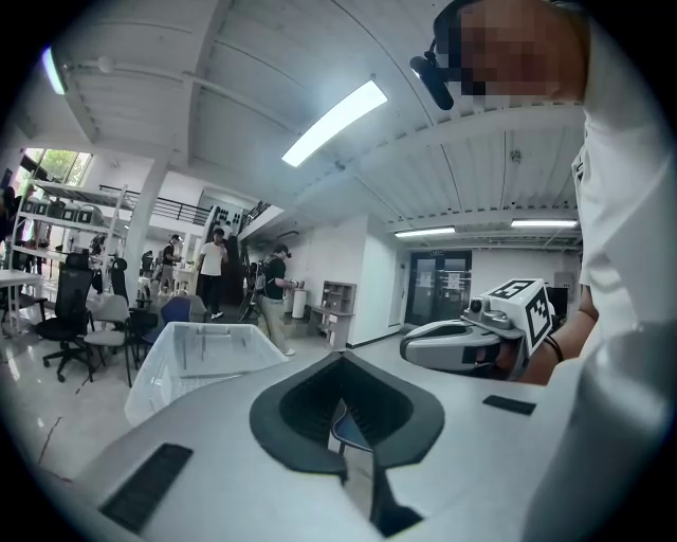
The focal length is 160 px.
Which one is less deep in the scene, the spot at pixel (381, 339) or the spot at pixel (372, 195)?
The spot at pixel (372, 195) is the nearer one.
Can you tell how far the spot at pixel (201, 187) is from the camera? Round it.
Approximately 6.0m.
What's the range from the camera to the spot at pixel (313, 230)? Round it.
4.4m or so.
